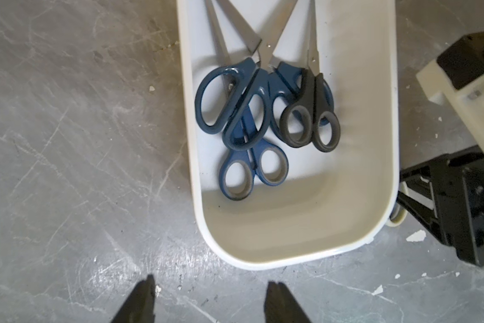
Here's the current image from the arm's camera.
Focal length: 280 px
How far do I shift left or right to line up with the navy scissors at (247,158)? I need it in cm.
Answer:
right 3.7
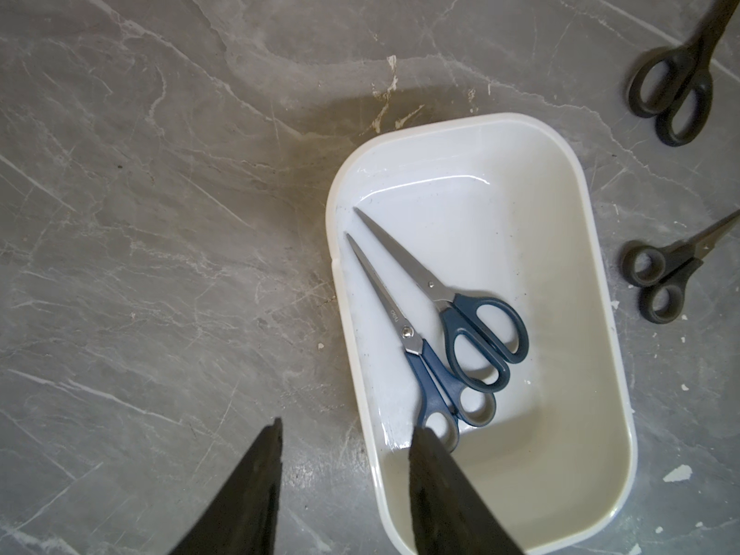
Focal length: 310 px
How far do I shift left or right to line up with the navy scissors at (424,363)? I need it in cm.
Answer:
right 6.4
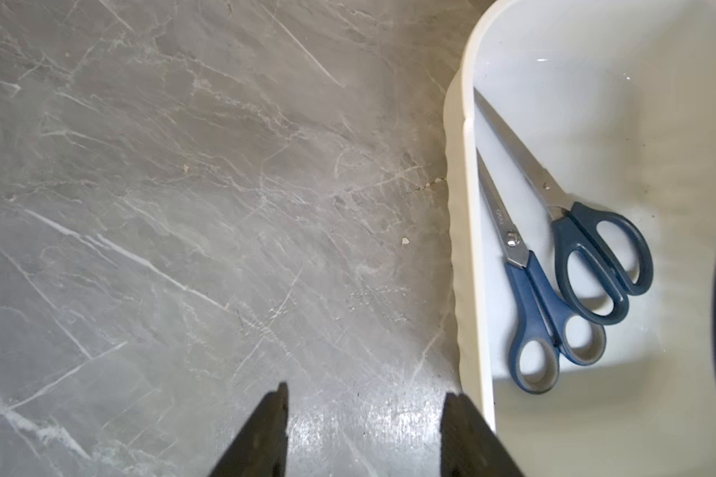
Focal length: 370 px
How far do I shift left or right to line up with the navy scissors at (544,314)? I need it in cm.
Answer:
right 11.8
